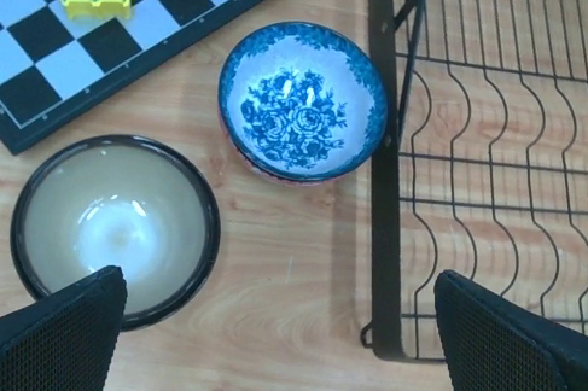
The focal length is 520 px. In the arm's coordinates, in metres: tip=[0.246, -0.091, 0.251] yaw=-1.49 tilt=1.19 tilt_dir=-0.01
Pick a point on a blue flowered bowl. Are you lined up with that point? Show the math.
Blue flowered bowl: pixel (303, 101)
Spot straight below the gripper: (212, 338)
Gap right in the picture ≈ 0.058 m
Gap up in the picture ≈ 0.179 m
Picture right, in the arm's axes = (cos(yaw), sin(yaw)) = (cos(-1.49), sin(-1.49)) = (0.081, -0.997)
Picture up, in the arm's axes = (-sin(yaw), cos(yaw)) = (0.997, 0.081)
Move = gap right × picture right + gap up × picture up = 0.058 × (0.081, -0.997) + 0.179 × (0.997, 0.081) = (0.183, -0.043) m
Goal = tip + move = (0.246, -0.091) + (0.183, -0.043) = (0.429, -0.134) m
Length of the move = √(0.183² + (-0.043)²) = 0.188 m
Lined up (within 0.02 m)? 0.188 ≥ 0.02, so no
